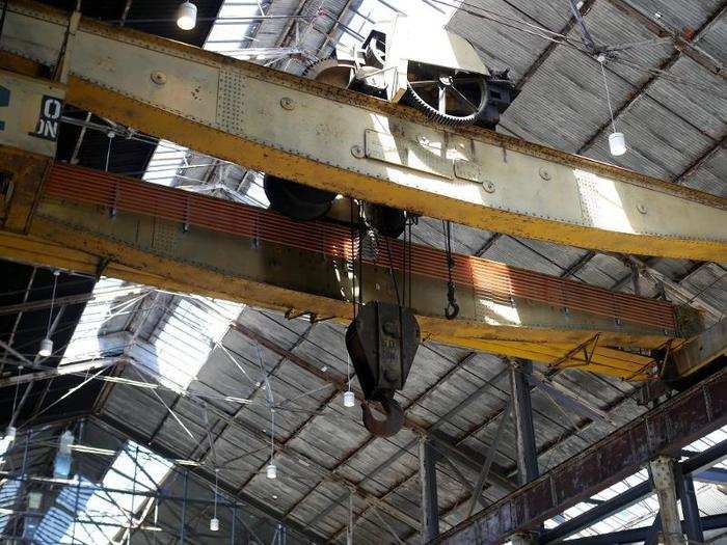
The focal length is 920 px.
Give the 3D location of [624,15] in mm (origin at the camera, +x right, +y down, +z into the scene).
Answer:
(3693, -3641, 13039)

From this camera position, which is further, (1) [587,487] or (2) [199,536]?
(2) [199,536]

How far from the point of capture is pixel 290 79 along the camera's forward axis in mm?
8195

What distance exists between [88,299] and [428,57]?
14.3m

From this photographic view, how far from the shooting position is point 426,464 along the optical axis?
857 inches

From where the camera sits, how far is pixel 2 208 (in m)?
7.16

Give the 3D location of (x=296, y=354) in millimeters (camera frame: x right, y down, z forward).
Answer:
(-1634, 2001, 22500)

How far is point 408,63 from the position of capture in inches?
357

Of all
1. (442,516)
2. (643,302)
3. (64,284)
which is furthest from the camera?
(442,516)

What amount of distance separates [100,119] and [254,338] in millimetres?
8347

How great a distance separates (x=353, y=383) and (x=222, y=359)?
3.96m

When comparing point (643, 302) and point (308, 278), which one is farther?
point (643, 302)

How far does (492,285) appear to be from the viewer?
34.7 ft

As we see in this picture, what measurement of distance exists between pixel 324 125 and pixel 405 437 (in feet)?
51.9

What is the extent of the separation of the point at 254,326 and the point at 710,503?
1146 centimetres

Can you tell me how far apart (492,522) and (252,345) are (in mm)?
9236

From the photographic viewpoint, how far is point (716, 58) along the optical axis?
1285 cm

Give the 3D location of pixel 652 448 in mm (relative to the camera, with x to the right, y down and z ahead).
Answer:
(3905, 2384, 12453)

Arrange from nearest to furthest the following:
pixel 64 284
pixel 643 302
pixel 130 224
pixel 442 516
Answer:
pixel 130 224 → pixel 643 302 → pixel 64 284 → pixel 442 516

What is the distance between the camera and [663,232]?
31.5ft

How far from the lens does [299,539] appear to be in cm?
2923

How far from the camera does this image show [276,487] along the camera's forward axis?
2823 centimetres

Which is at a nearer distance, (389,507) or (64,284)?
(64,284)
